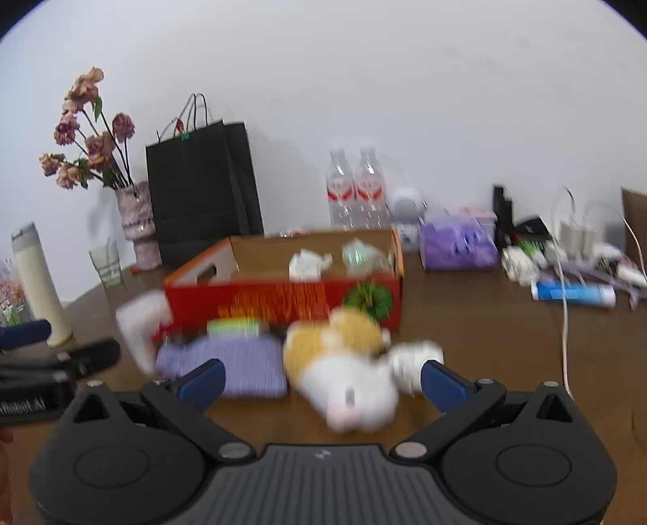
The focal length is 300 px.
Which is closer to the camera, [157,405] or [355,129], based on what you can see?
[157,405]

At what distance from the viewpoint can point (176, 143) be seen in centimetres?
57.1

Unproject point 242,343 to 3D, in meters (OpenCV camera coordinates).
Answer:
(-0.085, 0.055, 0.303)

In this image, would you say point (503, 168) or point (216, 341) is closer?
point (216, 341)

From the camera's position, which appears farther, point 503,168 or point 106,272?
point 106,272

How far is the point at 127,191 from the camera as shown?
0.622 metres

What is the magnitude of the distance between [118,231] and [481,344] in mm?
1046

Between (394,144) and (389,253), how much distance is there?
0.868ft

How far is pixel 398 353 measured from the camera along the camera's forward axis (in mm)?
243

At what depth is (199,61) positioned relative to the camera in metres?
0.558

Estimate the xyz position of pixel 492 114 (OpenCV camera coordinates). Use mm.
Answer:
(380, -398, 512)

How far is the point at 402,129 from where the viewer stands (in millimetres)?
576

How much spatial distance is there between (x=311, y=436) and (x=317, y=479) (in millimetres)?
197

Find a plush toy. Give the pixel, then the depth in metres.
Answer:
(343, 376), 0.223 metres

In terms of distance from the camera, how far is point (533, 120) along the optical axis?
48.9cm

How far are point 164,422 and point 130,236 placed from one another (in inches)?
30.94

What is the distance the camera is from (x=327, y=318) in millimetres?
360

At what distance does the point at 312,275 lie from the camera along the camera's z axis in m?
0.485
